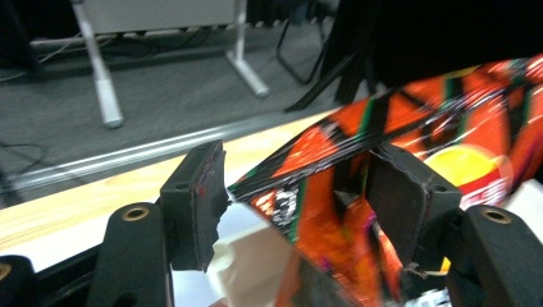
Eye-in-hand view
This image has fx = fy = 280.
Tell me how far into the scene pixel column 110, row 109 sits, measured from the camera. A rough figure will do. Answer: 124 centimeters.
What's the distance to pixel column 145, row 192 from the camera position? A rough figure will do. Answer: 29 centimeters.
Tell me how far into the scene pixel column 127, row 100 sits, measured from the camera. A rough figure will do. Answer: 135 centimeters.
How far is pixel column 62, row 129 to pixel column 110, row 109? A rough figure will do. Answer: 20 centimeters.
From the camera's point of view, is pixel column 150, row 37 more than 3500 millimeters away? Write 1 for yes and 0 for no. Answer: 0
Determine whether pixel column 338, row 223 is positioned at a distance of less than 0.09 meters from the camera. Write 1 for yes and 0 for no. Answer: 0
